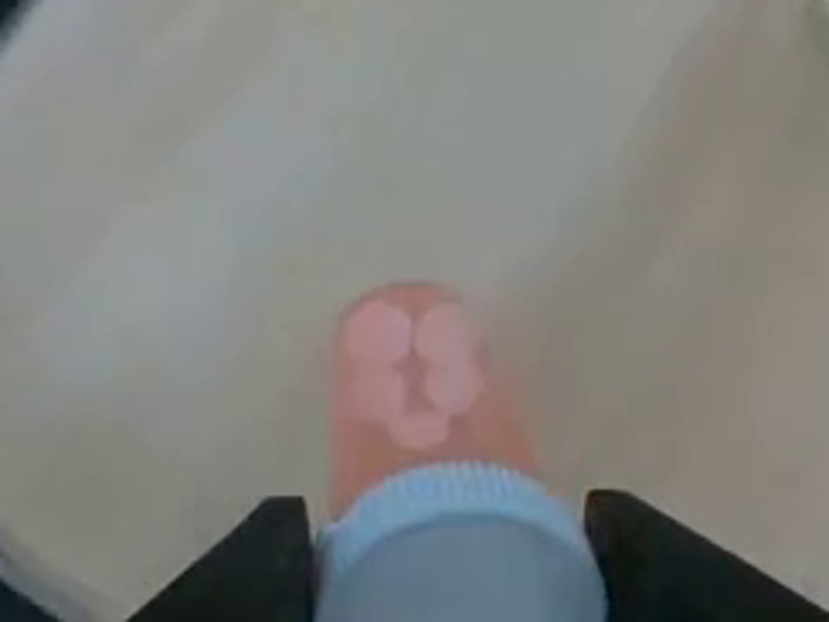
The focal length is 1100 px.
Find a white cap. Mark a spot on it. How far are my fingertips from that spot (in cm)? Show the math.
Where the fingertips would meet: pixel (442, 550), depth ≈ 11.0 cm
White cap: pixel (460, 616), depth ≈ 9.3 cm
Ahead = object depth - fingertip depth = 9.3 - 11.0 = -1.7 cm
Right of the fingertips ≈ 0.0 cm
Down from the fingertips ≈ 0.3 cm
Straight-line distance = √(ahead² + right² + down²) = √((-1.7)² + 0.0² + 0.3²) = 1.7 cm
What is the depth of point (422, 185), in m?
0.18
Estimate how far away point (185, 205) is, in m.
0.18
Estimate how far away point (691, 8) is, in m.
0.18
